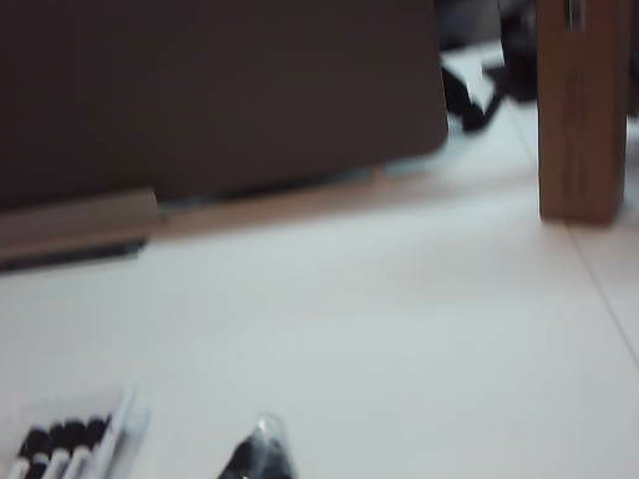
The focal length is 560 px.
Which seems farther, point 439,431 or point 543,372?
point 543,372

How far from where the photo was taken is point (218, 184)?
824 mm

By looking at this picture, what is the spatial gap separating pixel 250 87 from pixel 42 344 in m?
0.394

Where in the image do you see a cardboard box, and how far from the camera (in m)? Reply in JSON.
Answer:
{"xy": [583, 82], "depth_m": 0.515}

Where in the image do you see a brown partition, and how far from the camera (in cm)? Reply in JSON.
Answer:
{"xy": [183, 82], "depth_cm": 74.3}

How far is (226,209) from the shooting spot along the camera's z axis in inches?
33.18

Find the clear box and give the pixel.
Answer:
[64,469]

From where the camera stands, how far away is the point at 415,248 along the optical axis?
612 mm

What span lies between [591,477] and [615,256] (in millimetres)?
250

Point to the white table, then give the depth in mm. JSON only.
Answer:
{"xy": [406, 331], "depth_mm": 484}

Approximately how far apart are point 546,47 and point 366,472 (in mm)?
401

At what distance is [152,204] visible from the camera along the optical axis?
2.686 ft

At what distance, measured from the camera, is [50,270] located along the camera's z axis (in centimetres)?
78.3

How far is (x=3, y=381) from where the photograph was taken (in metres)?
0.554

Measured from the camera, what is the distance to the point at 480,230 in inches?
24.17

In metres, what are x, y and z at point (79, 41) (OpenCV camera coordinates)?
(-0.311, -0.256, 0.729)

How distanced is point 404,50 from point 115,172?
451 mm

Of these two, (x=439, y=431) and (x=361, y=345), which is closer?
(x=439, y=431)

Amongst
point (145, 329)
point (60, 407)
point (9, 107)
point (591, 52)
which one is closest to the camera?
point (60, 407)

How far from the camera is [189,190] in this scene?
0.837 metres

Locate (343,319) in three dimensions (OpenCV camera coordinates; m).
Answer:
(0.022, 0.073, 0.520)
